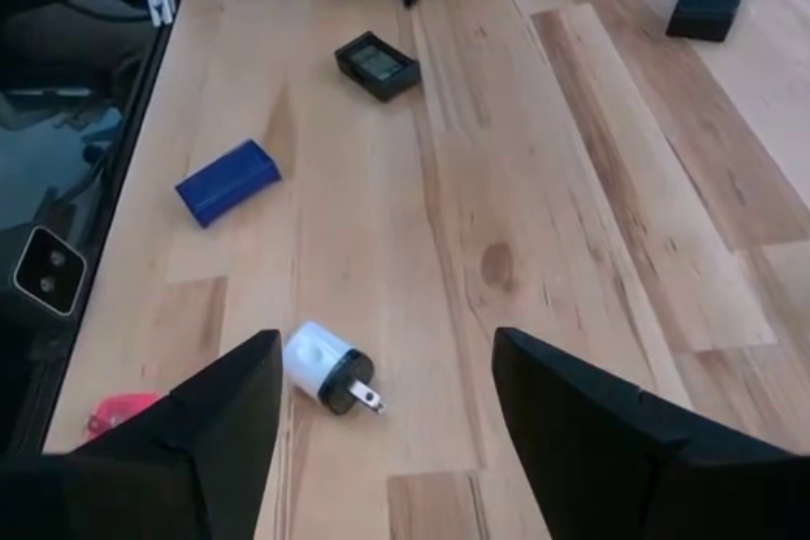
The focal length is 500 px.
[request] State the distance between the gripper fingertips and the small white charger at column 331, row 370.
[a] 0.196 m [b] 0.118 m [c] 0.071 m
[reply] [b] 0.118 m
